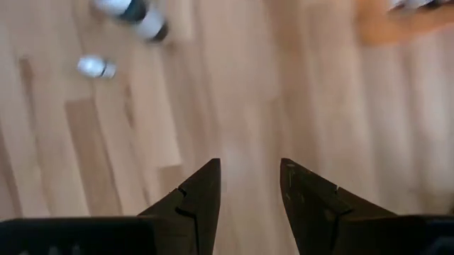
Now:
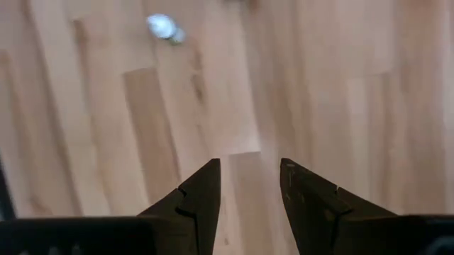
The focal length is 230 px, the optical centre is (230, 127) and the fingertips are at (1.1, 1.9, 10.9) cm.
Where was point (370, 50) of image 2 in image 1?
[260, 83]
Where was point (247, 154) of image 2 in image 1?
[172, 167]
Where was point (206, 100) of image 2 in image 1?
[136, 124]
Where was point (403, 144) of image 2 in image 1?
[290, 154]
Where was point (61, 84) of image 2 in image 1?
[7, 113]
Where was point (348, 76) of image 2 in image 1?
[246, 102]
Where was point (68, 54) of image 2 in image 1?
[14, 87]
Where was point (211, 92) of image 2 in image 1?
[139, 117]
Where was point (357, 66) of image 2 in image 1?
[252, 95]
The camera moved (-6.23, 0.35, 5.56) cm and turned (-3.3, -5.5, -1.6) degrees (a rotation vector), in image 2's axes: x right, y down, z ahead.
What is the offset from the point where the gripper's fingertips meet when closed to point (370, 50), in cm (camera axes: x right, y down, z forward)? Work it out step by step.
Same point in image 1: (260, 83)
Lens distortion: small
With the camera's turn undone = (260, 83) rotated by (3.3, 5.5, 1.6) degrees = (285, 69)
Disparity in x = 285 - 370 = -85 px
Pixels from centre = 285 - 230 = 55 px
Depth = (focal length · move right - pixels from centre · move ahead) / disparity = (230 · (-6.23) - 55 · 5.56) / (-85) = (-1432.9 - 305.8) / (-85) = -1738.7 / (-85) = 20.5 cm
Right of the camera ≈ 12.6 cm
Down from the camera ≈ -7.0 cm
Offset = (right, down, depth) - fingertips = (12.6, -7.0, 20.5) - (1.1, 1.9, 10.9) = (11.5, -8.9, 9.6) cm
Would closing now pinch that exact spot? no
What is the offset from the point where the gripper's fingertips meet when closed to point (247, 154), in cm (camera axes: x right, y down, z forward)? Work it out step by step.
Same point in image 1: (172, 167)
Lens distortion: small
With the camera's turn undone = (172, 167) rotated by (3.3, 5.5, 1.6) degrees = (194, 152)
Disparity in x = 194 - 247 = -53 px
Pixels from centre = 194 - 230 = -36 px
Depth = (focal length · move right - pixels from centre · move ahead) / disparity = (230 · (-6.23) - (-36) · 5.56) / (-53) = (-1432.9 - (-200.16)) / (-53) = -1232.74 / (-53) = 23.3 cm
Right of the camera = (x - centre x) · depth / focal length = (247 - 230) · 23.3 / 230 = 1.7 cm
Down from the camera = (y - centre y) · depth / focal length = (154 - 127) · 23.3 / 230 = 2.7 cm
Offset = (right, down, depth) - fingertips = (1.7, 2.7, 23.3) - (1.1, 1.9, 10.9) = (0.6, 0.8, 12.4) cm
Would closing now pinch that exact spot? no
